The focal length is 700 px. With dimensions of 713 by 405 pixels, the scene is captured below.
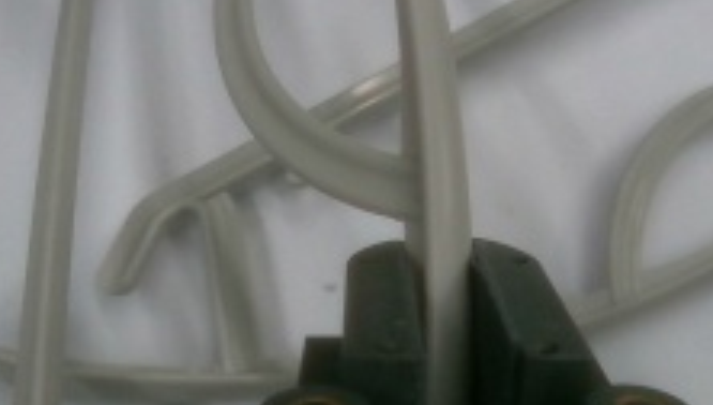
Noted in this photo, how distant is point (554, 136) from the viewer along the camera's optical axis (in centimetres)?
21.1

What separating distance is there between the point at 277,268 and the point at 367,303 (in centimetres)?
10.9

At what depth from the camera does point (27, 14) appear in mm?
222

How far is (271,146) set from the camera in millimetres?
104

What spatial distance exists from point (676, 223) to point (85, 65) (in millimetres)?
181

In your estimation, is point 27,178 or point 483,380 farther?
point 27,178

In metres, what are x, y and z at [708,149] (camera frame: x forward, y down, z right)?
(0.211, -0.016, 0.107)

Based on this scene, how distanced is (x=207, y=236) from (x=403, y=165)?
0.10m

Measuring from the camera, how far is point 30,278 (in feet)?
0.61

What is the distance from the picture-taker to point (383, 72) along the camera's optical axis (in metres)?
0.21

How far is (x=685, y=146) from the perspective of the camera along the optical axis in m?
0.21

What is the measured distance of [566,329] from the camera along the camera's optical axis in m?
0.08

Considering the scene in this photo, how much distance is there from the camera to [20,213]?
19.4 cm

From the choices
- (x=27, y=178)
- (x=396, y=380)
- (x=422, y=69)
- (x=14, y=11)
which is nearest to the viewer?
(x=396, y=380)

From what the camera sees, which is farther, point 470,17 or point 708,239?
point 470,17

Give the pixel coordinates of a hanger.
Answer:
(435, 107)

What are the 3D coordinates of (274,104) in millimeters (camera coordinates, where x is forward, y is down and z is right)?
(104, -14, -12)
